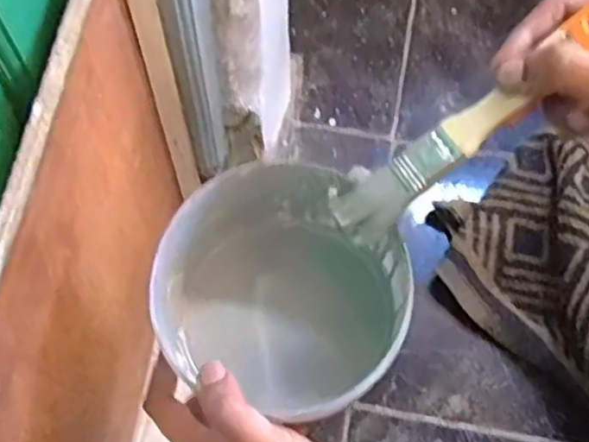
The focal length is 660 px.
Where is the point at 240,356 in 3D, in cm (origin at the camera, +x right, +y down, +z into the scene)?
(-3.4, 8.7, 41.7)

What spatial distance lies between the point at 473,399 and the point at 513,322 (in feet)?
0.278

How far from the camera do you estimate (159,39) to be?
19.24 inches

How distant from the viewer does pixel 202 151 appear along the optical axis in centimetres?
61.1

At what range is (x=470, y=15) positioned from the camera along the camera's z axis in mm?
842

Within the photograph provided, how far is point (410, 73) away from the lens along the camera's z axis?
803 millimetres

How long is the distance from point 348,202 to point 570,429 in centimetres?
39.8

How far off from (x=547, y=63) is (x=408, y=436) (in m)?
0.403

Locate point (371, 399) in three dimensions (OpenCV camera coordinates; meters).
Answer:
(0.074, 0.171, 0.620)

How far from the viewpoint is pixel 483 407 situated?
61.8 centimetres

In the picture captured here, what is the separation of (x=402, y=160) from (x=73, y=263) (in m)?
0.208

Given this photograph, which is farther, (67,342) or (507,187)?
(507,187)

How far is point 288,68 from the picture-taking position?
0.782 meters

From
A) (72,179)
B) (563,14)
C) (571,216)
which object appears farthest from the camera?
(571,216)

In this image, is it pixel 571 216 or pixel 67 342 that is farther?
pixel 571 216

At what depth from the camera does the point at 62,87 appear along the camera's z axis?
0.370 meters

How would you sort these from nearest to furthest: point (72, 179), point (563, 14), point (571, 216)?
point (563, 14)
point (72, 179)
point (571, 216)

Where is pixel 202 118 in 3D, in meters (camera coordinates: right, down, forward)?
(-0.079, -0.085, 0.577)

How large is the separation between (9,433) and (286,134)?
49.4 cm

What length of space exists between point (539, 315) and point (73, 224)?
45.2 cm

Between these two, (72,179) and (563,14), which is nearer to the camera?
(563,14)

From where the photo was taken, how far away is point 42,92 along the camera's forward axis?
367 millimetres

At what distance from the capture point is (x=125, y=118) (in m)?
0.487
